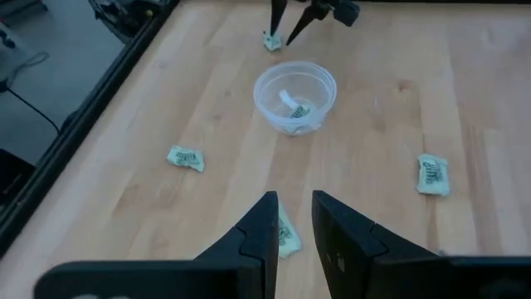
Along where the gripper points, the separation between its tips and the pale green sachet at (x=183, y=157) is 24.9 cm.
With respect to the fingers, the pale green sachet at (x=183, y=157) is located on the left.
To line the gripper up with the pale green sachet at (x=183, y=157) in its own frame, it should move 12.7 cm to the left and 7.8 cm down.
